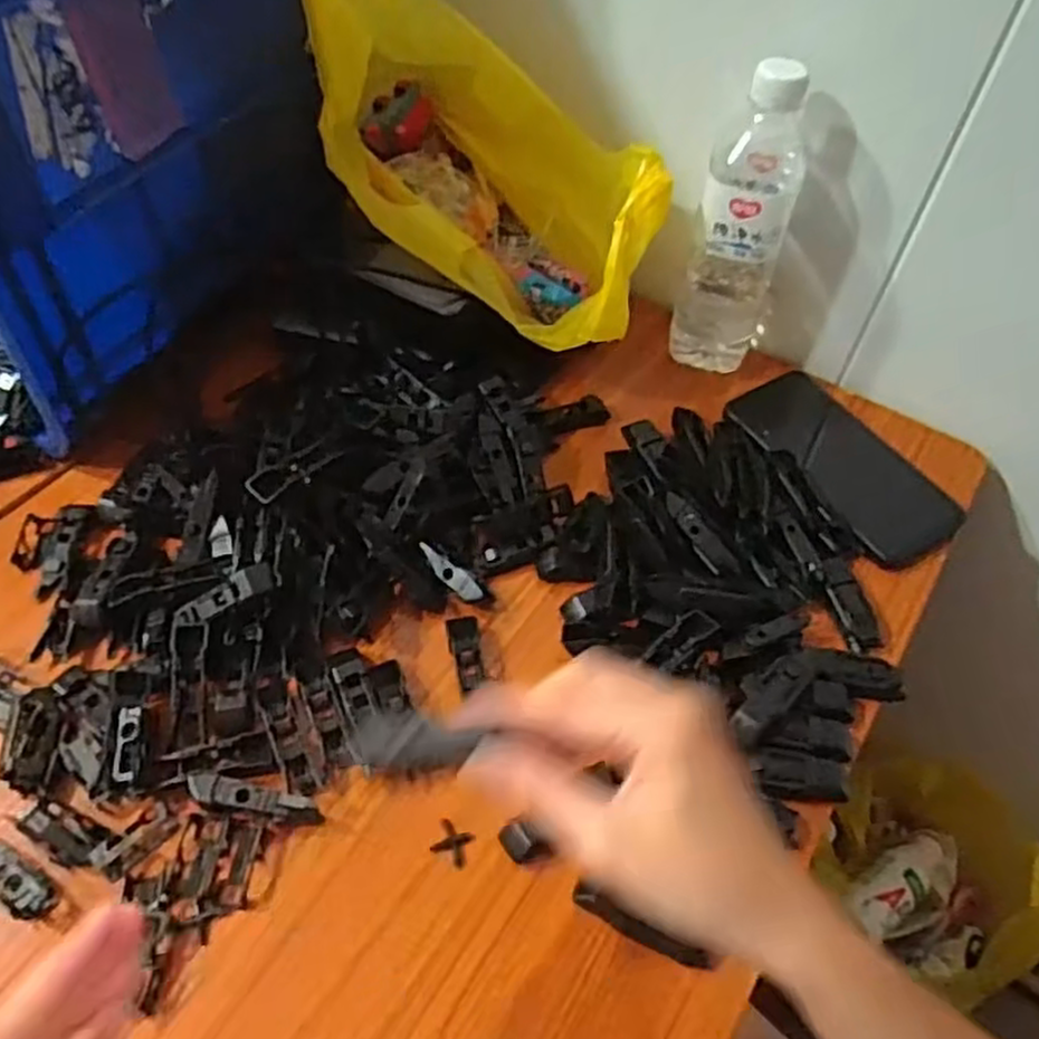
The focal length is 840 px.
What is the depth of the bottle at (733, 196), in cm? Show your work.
Opposite edges: (786, 57), (709, 372)
Real size ≈ 22.3 cm
Apparent size = sqrt((786 - 709)^2 + (372 - 57)^2) = 324 px
Depth = focal length * real size / apparent size = 840 * 22.3 / 324 = 57.8 cm
